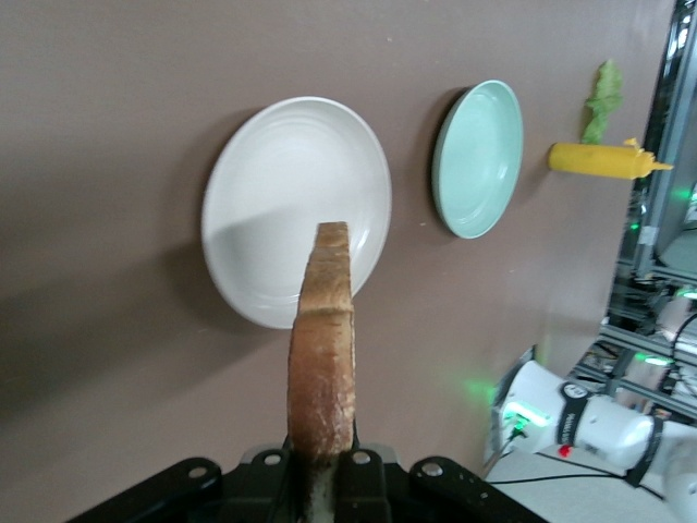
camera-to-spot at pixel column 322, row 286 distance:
137 mm.
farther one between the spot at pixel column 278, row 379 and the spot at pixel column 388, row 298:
The spot at pixel column 388, row 298.
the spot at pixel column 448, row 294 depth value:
626 mm.
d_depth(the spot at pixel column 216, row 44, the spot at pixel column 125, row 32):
40 mm.
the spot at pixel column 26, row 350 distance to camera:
265 mm.
